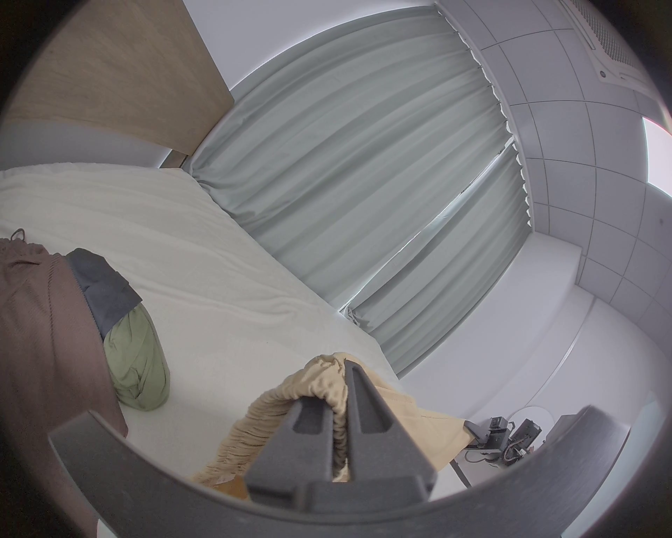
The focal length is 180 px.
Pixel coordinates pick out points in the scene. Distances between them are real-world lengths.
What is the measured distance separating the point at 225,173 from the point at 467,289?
2.298 m

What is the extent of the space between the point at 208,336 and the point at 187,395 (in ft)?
0.463

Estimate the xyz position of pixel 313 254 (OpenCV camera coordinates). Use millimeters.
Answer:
(-151, -96, 1192)

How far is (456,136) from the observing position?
1040 mm

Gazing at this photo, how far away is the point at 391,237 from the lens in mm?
1262

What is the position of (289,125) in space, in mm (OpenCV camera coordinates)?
(-262, -803, 834)

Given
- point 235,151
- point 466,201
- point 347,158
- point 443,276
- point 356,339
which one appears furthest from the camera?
point 443,276

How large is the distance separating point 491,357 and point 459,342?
0.409 metres

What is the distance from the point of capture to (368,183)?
1.074 metres

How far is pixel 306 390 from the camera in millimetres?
62

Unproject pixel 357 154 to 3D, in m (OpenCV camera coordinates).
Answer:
(0.130, -0.711, 1.013)

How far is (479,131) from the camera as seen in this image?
108.0 centimetres

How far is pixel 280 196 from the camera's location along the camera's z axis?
98.2 cm

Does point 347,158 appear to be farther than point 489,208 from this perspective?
No

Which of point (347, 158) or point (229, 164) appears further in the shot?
point (347, 158)

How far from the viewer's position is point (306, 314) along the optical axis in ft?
2.824

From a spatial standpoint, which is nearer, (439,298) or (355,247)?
(355,247)

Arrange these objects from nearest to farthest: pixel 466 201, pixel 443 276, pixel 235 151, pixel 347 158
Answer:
pixel 235 151
pixel 347 158
pixel 466 201
pixel 443 276

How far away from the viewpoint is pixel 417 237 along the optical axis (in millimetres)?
1329

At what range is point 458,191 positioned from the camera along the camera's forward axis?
48.90 inches

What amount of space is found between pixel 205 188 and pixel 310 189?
2.033 ft

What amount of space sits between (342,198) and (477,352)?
211.2 centimetres

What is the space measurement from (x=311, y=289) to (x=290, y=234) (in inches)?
16.54
